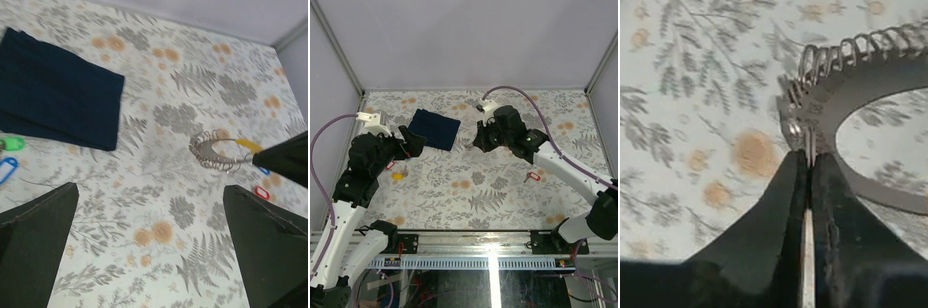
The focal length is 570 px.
1. Camera-to-spot at (812, 198) range? Reply in plain English.
I'd say 121 millimetres.
2. Camera-to-spot at (698, 301) range? Reply in plain English.
I'd say 34 millimetres.
3. Camera-to-spot at (859, 148) range? Reply in plain English.
I'd say 351 millimetres.
